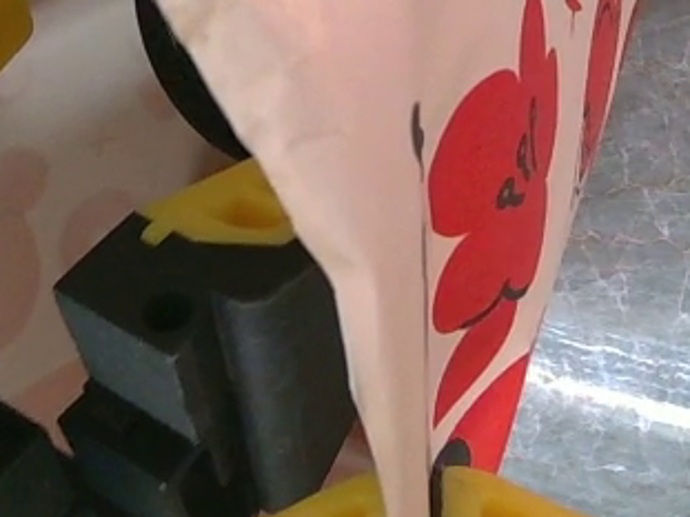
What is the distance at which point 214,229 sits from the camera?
0.393ft

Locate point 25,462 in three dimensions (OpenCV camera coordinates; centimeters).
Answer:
(-4.2, 2.7, 12.1)

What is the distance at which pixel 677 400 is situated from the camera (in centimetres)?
30.9

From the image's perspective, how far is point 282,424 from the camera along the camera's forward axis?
0.127 m

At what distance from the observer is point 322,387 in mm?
132

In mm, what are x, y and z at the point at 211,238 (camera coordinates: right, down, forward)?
(-18, -3, 119)

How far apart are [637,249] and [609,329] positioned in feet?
0.107

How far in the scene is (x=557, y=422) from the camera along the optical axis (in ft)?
1.090

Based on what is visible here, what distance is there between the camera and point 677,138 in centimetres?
28.2

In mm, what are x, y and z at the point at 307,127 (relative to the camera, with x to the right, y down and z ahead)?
(-2, -8, 55)

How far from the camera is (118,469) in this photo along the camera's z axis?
124 millimetres

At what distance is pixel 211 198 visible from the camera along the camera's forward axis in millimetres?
127

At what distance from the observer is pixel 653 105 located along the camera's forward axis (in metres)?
0.283

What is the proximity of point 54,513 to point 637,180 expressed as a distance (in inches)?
8.86
